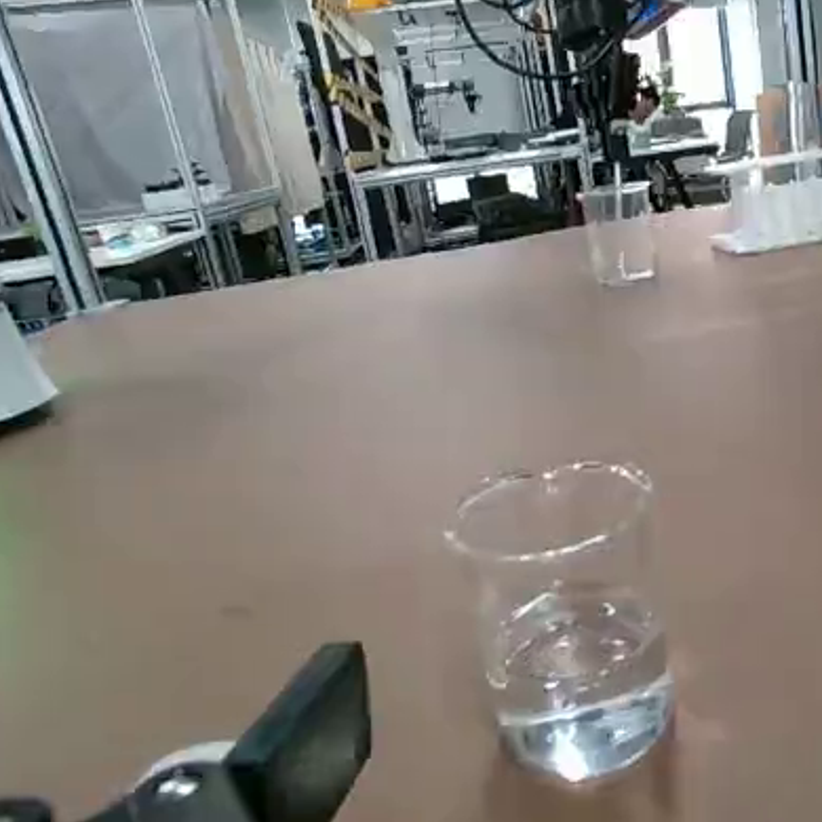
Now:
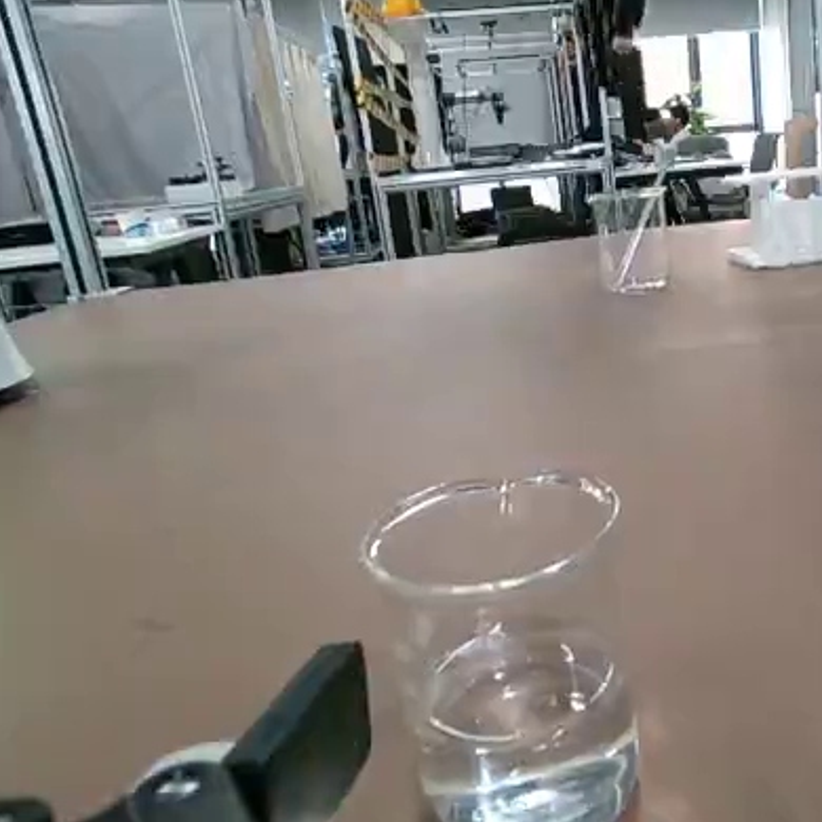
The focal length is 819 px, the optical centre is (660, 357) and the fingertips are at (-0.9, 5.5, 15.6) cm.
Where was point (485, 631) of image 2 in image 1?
[542, 593]
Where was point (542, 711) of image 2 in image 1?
[591, 656]
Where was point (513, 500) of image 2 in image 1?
[557, 484]
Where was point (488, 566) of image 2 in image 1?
[543, 539]
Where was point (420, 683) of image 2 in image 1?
[492, 636]
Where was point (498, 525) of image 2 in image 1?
[546, 505]
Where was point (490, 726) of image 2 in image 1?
[552, 668]
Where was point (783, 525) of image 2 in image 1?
[778, 496]
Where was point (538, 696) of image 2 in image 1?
[587, 645]
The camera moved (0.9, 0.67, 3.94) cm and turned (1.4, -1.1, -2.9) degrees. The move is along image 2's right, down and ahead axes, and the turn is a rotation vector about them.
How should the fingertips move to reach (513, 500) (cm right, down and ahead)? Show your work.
In image 1: (557, 484)
Lens distortion: small
Corrected for the turn = (557, 484) rotated by (-1.4, 1.1, 2.9) degrees = (566, 499)
Disparity in x = 566 - 513 = 53 px
Pixels from centre = 566 - 660 = -94 px
Depth = (focal length * move right - pixels from centre * move ahead) / disparity = (819 * 0.9 - (-94) * 3.94) / 53 = (737.1 - (-370.36)) / 53 = 1107.46 / 53 = 20.9 cm
Right of the camera = (x - centre x) * depth / focal length = (513 - 660) * 20.9 / 819 = -3.8 cm
Down from the camera = (y - centre y) * depth / focal length = (500 - 357) * 20.9 / 819 = 3.6 cm
Offset = (right, down, depth) - fingertips = (-3.8, 3.6, 20.9) - (-0.9, 5.5, 15.6) = (-2.9, -1.9, 5.3) cm
Between the fingers? no
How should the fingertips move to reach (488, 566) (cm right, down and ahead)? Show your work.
In image 1: (543, 539)
Lens distortion: small
Corrected for the turn = (543, 539) rotated by (-1.4, 1.1, 2.9) degrees = (549, 554)
Disparity in x = 549 - 488 = 61 px
Pixels from centre = 549 - 660 = -111 px
Depth = (focal length * move right - pixels from centre * move ahead) / disparity = (819 * 0.9 - (-111) * 3.94) / 61 = (737.1 - (-437.34)) / 61 = 1174.44 / 61 = 19.3 cm
Right of the camera = (x - centre x) * depth / focal length = (488 - 660) * 19.3 / 819 = -4.1 cm
Down from the camera = (y - centre y) * depth / focal length = (566 - 357) * 19.3 / 819 = 4.9 cm
Offset = (right, down, depth) - fingertips = (-4.1, 4.9, 19.3) - (-0.9, 5.5, 15.6) = (-3.2, -0.6, 3.7) cm
Between the fingers? no
